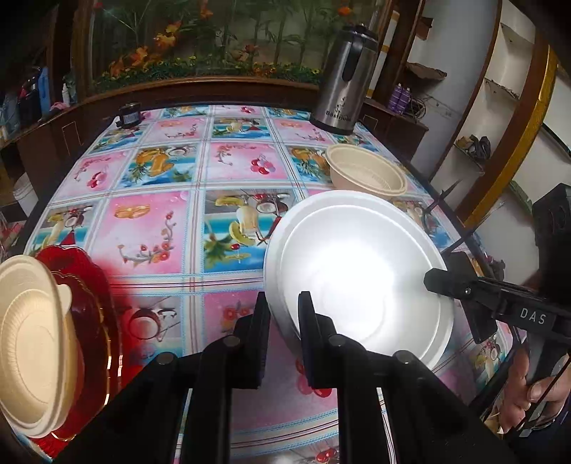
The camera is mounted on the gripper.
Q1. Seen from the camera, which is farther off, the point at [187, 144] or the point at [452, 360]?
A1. the point at [187, 144]

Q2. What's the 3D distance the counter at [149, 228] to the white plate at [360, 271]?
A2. ~23.3 centimetres

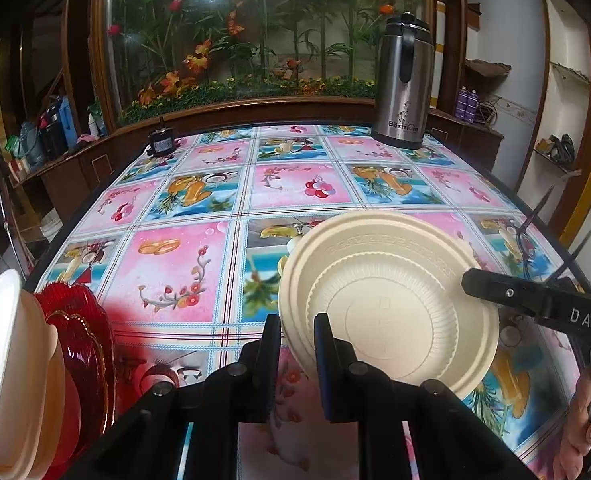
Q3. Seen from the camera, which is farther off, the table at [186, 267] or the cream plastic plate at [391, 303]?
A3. the table

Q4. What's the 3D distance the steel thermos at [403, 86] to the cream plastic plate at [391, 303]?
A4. ~46.0 centimetres

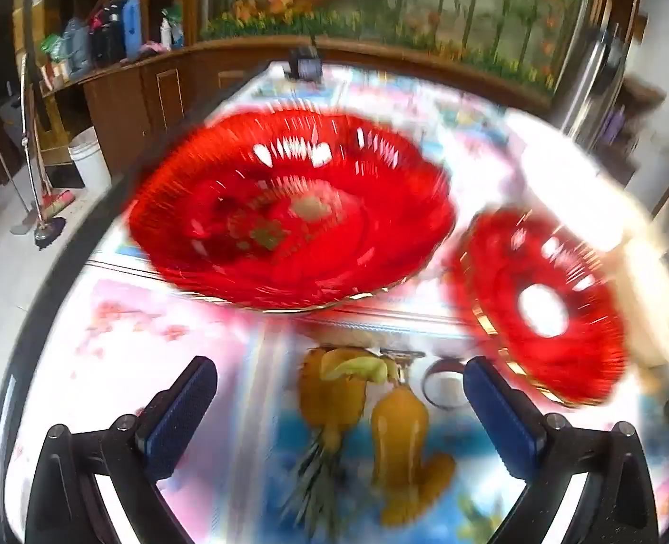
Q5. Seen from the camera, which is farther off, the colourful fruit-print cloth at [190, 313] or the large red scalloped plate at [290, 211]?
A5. the large red scalloped plate

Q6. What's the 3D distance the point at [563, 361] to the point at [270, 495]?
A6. ~19.5 centimetres

